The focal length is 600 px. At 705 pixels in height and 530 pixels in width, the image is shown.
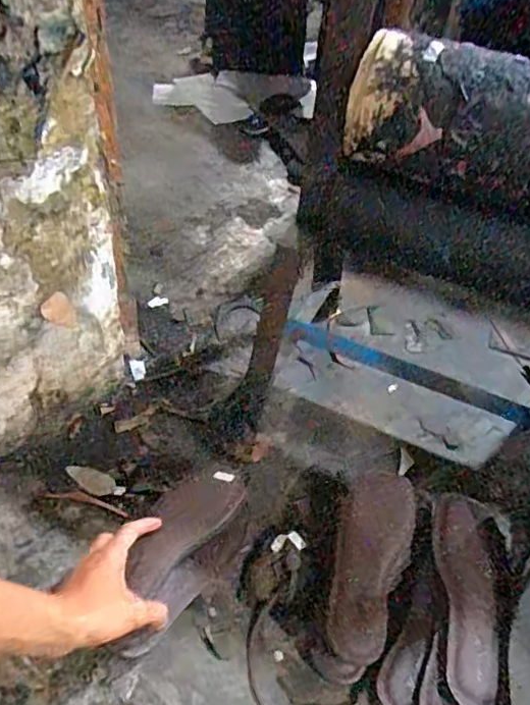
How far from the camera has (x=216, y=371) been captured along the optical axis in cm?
90.6

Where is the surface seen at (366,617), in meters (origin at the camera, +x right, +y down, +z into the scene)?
(0.112, 0.294, 0.672)

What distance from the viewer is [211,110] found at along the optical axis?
1.500 metres

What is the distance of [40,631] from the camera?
0.472 m

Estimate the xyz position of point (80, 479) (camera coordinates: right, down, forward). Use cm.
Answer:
(-23.6, 16.2, 76.4)

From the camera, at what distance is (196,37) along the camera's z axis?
1.710m

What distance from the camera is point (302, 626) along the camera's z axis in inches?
26.10

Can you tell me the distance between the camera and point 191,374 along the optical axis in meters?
0.901

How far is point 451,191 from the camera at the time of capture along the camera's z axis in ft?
2.967

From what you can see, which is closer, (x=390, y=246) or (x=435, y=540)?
(x=435, y=540)

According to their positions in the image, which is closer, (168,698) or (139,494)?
(168,698)

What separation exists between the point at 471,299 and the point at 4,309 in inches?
27.73

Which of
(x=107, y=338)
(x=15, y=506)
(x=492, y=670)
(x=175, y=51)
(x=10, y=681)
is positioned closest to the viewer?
(x=10, y=681)

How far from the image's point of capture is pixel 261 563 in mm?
703

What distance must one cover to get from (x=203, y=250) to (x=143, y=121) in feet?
1.785

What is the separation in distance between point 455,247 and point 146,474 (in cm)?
58.7

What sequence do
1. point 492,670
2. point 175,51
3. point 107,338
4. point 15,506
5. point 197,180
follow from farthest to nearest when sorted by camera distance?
point 175,51 > point 197,180 > point 107,338 > point 15,506 > point 492,670

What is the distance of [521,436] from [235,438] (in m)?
0.389

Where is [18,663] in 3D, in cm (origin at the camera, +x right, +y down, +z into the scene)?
(-23.6, 29.9, 57.8)

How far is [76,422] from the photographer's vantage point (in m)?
0.815

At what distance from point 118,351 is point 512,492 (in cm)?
54.7

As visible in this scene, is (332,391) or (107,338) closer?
(107,338)

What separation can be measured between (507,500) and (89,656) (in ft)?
1.693
